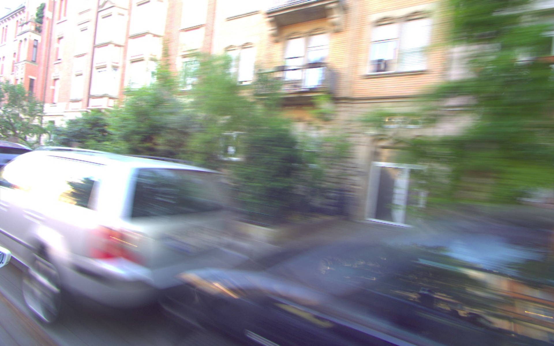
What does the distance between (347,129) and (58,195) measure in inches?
396

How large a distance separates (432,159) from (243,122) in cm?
357

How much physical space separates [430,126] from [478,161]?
0.85 metres

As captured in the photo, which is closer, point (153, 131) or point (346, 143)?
point (153, 131)

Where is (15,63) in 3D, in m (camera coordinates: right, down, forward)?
(-25.16, -10.85, 27.24)

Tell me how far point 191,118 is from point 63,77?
24.5m

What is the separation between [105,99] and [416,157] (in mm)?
21468

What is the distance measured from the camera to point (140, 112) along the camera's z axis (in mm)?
8211

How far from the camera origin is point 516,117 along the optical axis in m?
3.54

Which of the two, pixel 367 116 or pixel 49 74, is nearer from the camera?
pixel 367 116

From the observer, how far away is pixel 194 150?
303 inches

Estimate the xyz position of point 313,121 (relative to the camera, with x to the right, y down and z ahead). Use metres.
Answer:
(1.49, -2.39, 11.97)

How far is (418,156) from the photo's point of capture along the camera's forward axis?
413cm

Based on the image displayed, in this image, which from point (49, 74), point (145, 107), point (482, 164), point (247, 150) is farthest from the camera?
point (49, 74)

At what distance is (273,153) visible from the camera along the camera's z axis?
5.99 metres

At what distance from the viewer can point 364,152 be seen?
1093 centimetres

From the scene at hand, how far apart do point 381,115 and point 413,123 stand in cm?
51

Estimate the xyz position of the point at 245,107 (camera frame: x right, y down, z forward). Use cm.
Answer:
(-71, -154, 621)

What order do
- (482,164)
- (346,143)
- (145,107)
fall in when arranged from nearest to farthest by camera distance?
(482,164)
(145,107)
(346,143)

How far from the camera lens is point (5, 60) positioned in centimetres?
3203

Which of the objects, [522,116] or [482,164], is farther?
[482,164]

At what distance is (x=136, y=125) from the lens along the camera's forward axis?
8021mm

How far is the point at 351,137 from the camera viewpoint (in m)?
11.2
